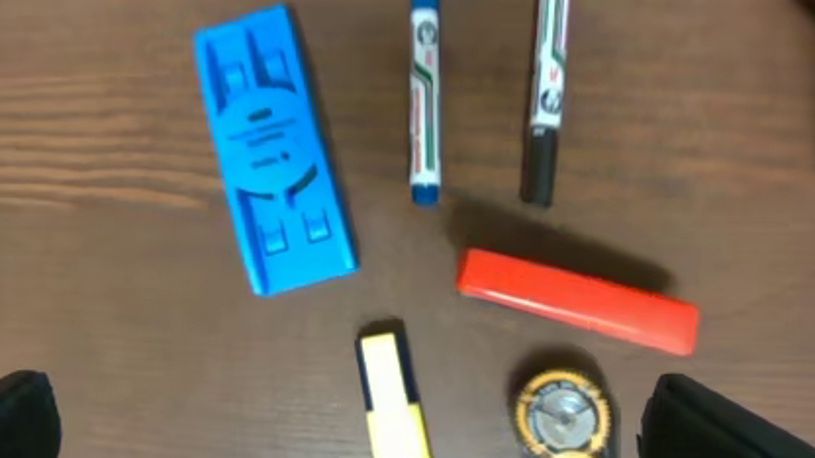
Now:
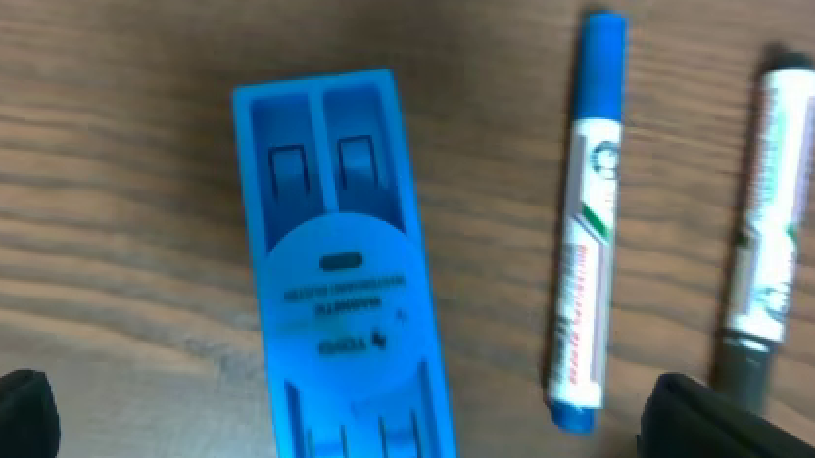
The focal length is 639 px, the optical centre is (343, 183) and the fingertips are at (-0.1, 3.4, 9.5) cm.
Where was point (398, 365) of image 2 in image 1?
[298, 169]
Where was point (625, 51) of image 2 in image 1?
out of view
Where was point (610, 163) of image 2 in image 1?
[428, 34]
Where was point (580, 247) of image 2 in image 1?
[416, 89]
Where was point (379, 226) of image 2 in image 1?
[280, 92]
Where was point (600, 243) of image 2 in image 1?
[427, 84]
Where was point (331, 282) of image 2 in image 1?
[254, 127]
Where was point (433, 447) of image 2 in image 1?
[332, 223]
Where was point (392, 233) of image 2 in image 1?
[288, 95]
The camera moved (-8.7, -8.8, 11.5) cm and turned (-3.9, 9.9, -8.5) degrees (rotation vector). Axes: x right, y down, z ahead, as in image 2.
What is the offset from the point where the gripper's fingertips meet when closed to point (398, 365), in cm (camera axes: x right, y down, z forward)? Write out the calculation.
In image 1: (298, 169)
Lens distortion: small
Without the rotation = (298, 169) rotated by (3.9, -9.9, 8.5) degrees = (190, 109)
Disparity in y = 109 − 365 = -256 px
Pixels from centre = 109 − 183 = -74 px
Depth = (focal length × move down − pixels from centre × move ahead) / disparity = (639 × (-8.8) − (-74) × 11.5) / (-256) = (-5623.2 − (-851)) / (-256) = -4772.2 / (-256) = 18.6 cm
Right of the camera = (x − centre x) × depth / focal length = (398 − 343) × 18.6 / 639 = 1.6 cm
Down from the camera = (y − centre y) × depth / focal length = (365 − 183) × 18.6 / 639 = 5.3 cm
Offset = (right, down, depth) − fingertips = (1.6, 5.3, 18.6) − (-0.1, 3.4, 9.5) = (1.7, 1.9, 9.1) cm
Between the fingers? no
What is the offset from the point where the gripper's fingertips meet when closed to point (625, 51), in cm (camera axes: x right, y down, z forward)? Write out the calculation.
In image 1: out of view, so can't triangulate
Depth ≈ 21.9 cm
Right of the camera = (x − centre x) × depth / focal length = (625 − 343) × 21.9 / 639 = 9.7 cm
Down from the camera = (y − centre y) × depth / focal length = (51 − 183) × 21.9 / 639 = -4.5 cm
Offset = (right, down, depth) − fingertips = (9.7, -4.5, 21.9) − (-0.1, 3.4, 9.5) = (9.8, -7.9, 12.4) cm
Between the fingers? no
